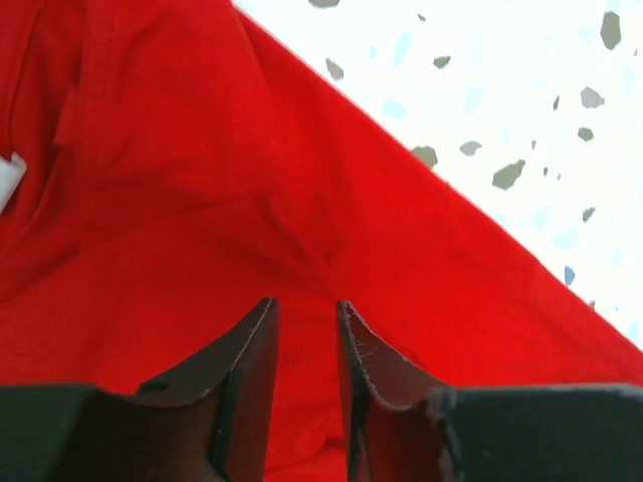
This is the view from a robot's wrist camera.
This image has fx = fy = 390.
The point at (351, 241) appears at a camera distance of 0.187 metres.
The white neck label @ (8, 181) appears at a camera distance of 0.141 metres.
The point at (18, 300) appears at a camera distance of 0.156 metres.
